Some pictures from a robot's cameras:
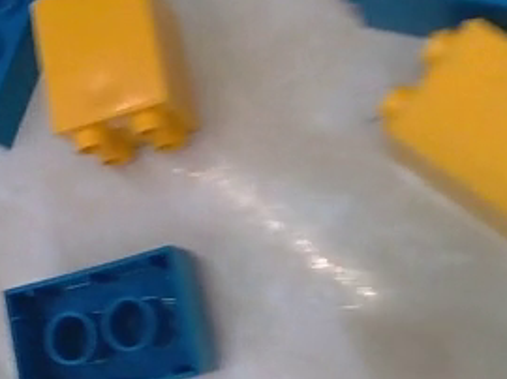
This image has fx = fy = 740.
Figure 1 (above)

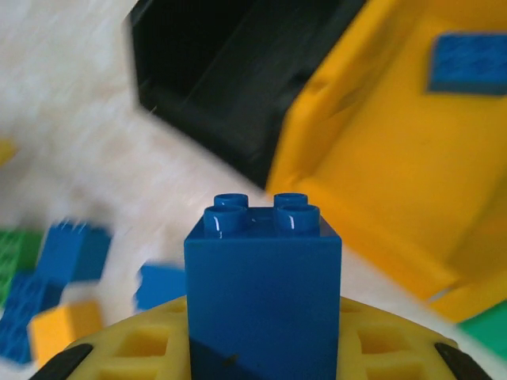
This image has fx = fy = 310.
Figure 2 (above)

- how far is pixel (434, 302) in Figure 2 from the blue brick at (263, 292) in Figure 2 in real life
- 13 cm
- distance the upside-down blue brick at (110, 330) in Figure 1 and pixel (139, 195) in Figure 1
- 4 cm
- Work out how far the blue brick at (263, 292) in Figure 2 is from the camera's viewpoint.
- 6 cm
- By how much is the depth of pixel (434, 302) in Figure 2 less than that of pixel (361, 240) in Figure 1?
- 4 cm
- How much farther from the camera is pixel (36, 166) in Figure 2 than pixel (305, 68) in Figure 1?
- 8 cm
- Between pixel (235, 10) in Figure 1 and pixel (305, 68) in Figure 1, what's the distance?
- 3 cm
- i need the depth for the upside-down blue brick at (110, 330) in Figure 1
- 18 cm
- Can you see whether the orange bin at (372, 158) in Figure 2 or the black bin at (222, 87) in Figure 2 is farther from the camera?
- The black bin
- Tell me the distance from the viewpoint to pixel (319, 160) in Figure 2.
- 21 cm
